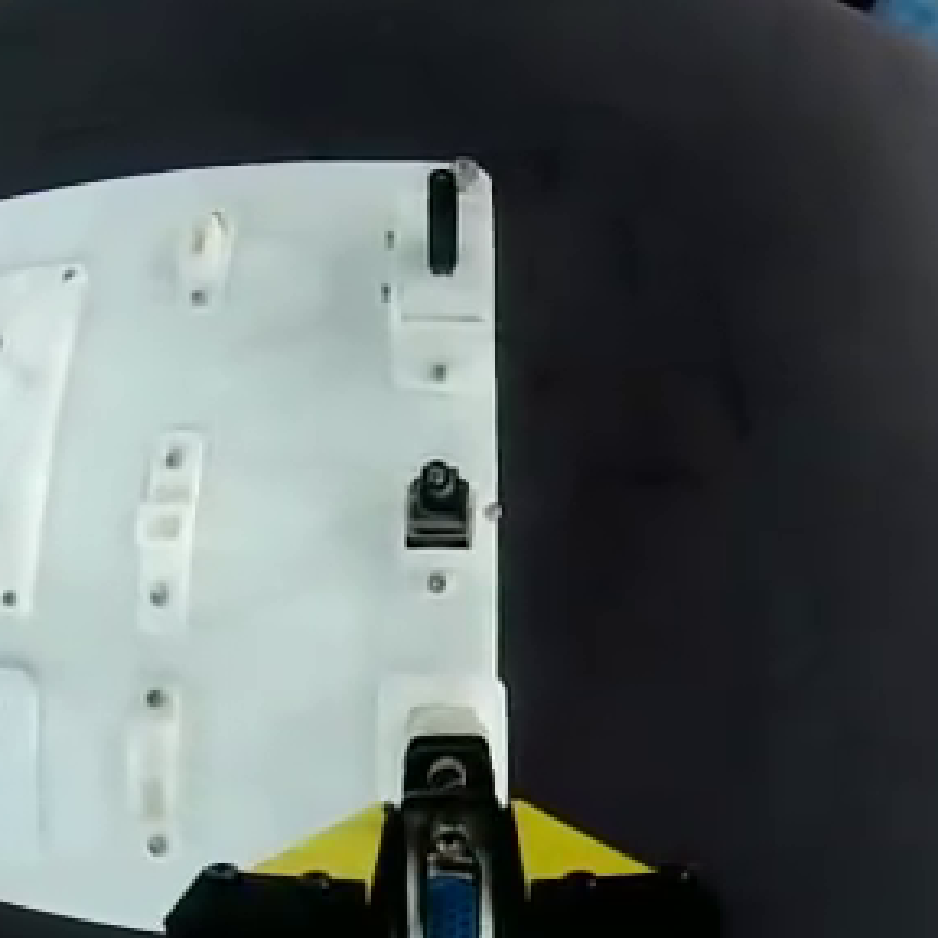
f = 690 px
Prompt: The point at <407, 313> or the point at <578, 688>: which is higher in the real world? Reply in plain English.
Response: It's the point at <407, 313>.

